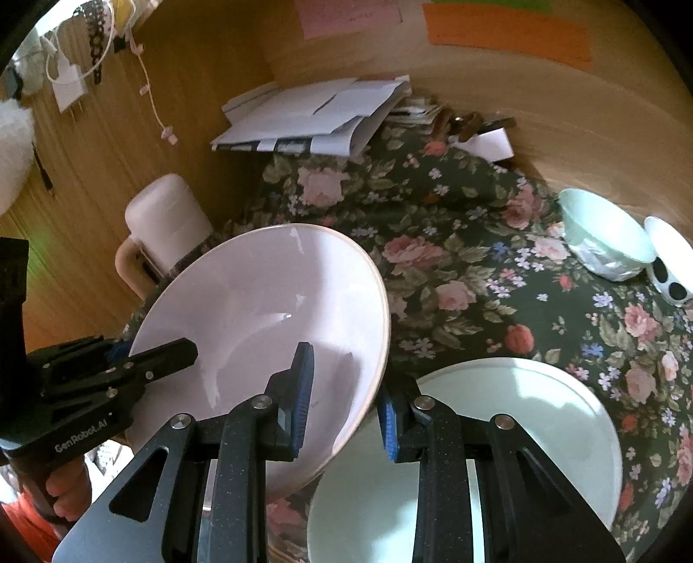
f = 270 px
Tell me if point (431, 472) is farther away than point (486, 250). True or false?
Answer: False.
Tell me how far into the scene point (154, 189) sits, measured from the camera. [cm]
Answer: 20.9 centimetres or so.
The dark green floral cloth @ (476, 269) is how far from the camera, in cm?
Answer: 22.9 centimetres.
